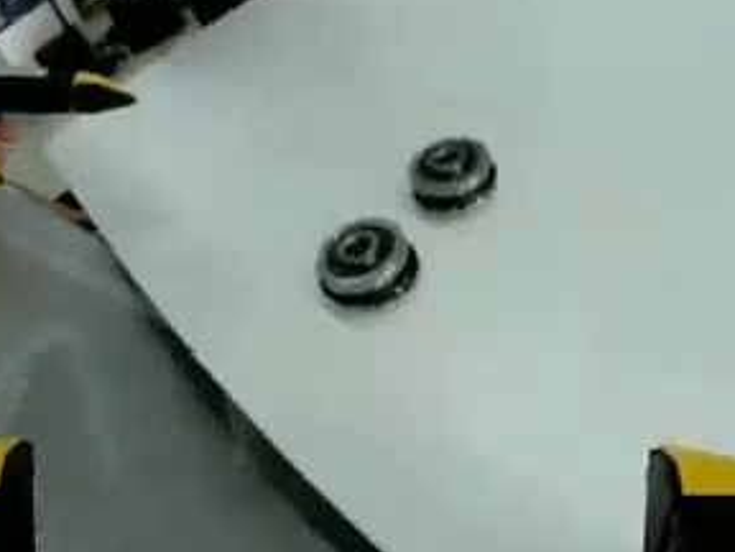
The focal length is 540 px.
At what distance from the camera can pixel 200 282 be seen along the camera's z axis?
0.310 m

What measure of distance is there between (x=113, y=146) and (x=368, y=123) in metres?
0.350

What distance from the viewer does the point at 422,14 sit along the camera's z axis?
0.460 m

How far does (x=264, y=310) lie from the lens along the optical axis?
27.3 centimetres

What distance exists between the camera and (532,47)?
0.344m

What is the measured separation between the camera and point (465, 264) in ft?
0.794

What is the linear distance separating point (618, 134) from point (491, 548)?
208 mm

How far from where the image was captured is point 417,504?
0.177 metres

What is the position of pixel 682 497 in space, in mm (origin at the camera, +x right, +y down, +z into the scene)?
(58, 43, 82)

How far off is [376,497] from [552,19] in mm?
352

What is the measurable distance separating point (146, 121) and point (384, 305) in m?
0.454

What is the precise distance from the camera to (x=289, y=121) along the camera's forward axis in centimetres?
40.8

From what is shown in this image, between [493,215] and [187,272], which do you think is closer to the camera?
[493,215]

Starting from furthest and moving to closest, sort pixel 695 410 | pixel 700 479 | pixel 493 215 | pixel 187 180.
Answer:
pixel 187 180 → pixel 493 215 → pixel 695 410 → pixel 700 479

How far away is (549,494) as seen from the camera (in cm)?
16.1

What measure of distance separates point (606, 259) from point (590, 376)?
0.181 feet

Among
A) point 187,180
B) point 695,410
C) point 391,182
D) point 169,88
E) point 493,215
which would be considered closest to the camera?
point 695,410

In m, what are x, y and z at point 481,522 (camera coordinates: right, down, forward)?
(0.038, 0.083, 0.164)

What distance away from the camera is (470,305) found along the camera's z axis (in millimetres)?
226

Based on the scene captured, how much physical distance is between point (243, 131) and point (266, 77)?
0.329 feet

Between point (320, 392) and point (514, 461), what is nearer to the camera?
point (514, 461)

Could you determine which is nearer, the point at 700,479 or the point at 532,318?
the point at 700,479

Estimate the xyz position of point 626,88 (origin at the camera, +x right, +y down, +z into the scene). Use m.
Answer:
(0.153, -0.103, 0.274)
